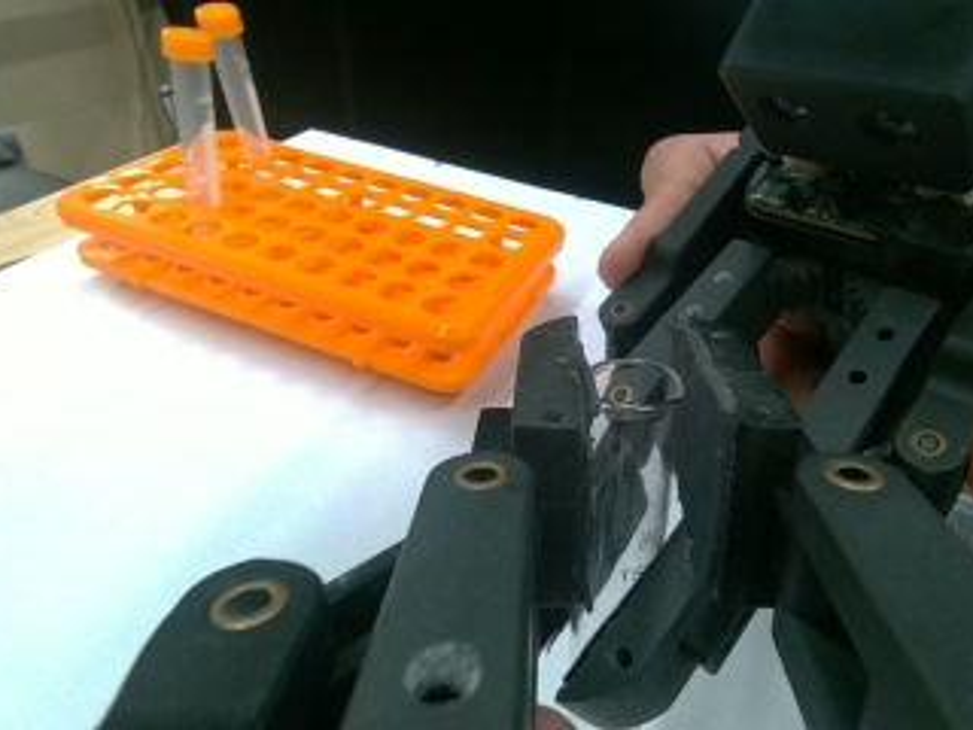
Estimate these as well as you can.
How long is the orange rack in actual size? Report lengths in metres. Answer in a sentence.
Judging from the image, the orange rack is about 0.247 m long.
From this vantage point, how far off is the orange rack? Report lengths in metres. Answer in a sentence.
The camera sees the orange rack at a depth of 0.313 m.
